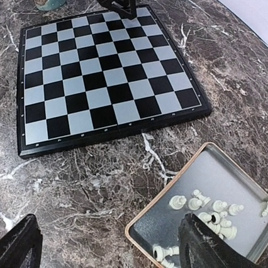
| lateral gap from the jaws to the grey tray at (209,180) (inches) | 5.3 to the right |
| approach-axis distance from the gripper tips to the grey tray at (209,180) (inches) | 5.4 |
